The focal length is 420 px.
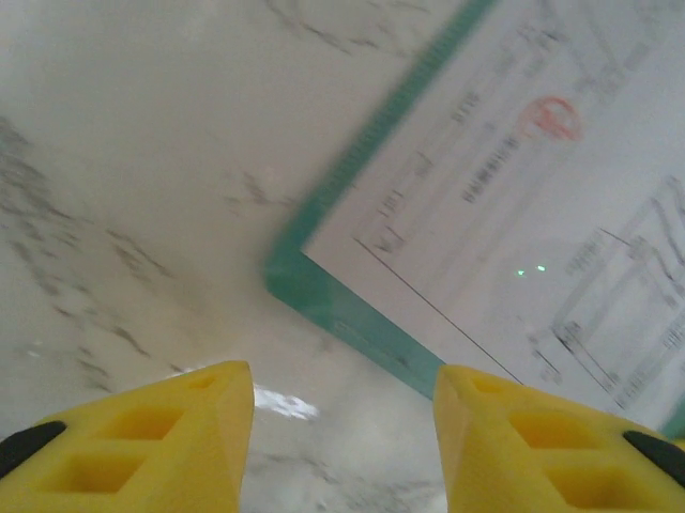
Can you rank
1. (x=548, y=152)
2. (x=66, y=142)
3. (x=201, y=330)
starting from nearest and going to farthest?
(x=66, y=142) → (x=201, y=330) → (x=548, y=152)

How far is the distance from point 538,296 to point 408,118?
0.272ft

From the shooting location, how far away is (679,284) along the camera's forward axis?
0.18m

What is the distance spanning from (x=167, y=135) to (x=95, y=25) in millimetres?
21

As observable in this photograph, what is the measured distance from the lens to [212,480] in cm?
6.9

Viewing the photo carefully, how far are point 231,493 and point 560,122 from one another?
0.13m

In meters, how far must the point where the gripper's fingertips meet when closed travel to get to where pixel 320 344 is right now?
0.02

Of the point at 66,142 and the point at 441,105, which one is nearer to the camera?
the point at 66,142

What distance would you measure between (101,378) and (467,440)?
77 mm

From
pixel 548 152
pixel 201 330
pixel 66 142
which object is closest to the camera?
pixel 66 142

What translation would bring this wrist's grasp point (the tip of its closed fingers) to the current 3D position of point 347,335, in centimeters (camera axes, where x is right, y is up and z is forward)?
(0.1, 0.8, 2.0)

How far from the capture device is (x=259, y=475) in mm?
118

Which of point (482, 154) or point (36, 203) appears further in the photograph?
point (482, 154)

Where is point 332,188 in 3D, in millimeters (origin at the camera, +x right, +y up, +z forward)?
(-2, 16, 100)

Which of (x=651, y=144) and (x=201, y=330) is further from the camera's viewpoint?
(x=651, y=144)

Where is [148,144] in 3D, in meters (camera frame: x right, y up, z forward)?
(-0.037, 0.021, 0.081)

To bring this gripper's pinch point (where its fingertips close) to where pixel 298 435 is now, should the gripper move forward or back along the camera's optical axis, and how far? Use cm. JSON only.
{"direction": "forward", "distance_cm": 2.4}

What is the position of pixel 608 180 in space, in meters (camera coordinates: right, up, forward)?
(0.091, 0.025, 0.141)

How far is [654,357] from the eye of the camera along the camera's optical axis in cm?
19.4

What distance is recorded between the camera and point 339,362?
0.12 m

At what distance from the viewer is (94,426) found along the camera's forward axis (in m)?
0.06

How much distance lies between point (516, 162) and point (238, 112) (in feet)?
0.26

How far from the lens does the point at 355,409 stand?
0.13 metres

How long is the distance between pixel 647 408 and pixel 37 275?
0.26m

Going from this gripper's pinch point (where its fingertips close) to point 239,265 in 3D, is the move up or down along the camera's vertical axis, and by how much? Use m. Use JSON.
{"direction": "up", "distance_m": 0.027}

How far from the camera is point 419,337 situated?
127 millimetres

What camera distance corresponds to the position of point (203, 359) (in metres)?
0.10
